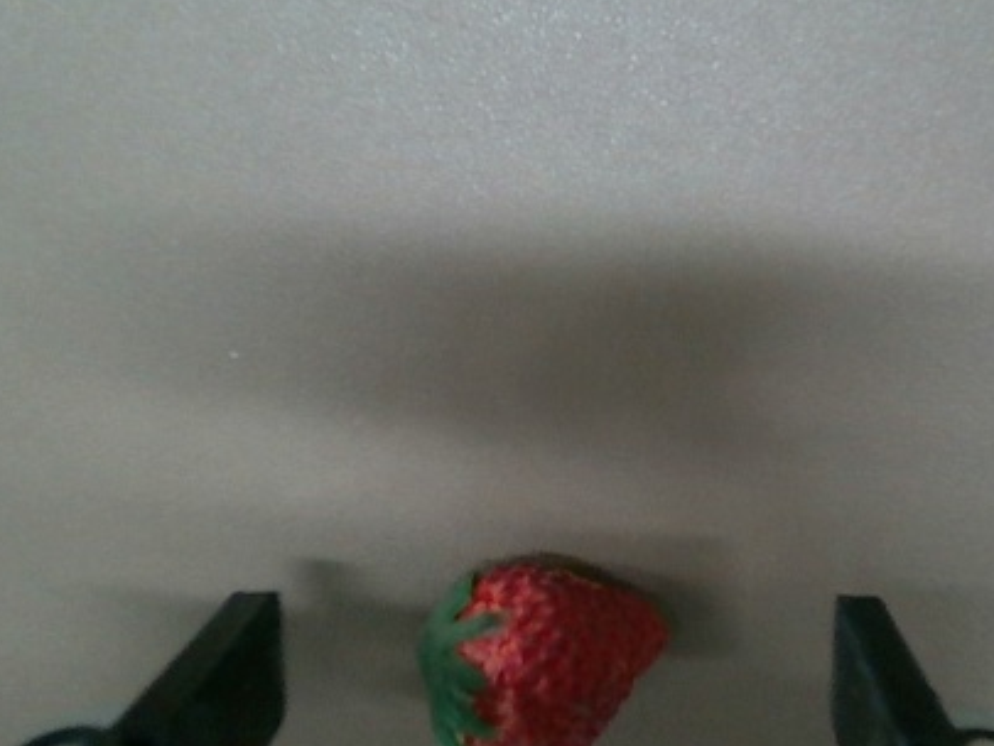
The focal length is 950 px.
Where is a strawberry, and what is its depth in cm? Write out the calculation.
Location: (538, 646)
Edges: (445, 600), (609, 720)
Size in pixels = √((609 - 445)² + (720 - 600)²) = 203 px
True size ≈ 3.2 cm
Distance from the camera = focal length · true size / size in pixels = 950 · 3.2 / 203 = 15.0 cm
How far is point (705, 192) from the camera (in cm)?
15.4
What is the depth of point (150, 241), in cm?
15.6
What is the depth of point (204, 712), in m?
0.123
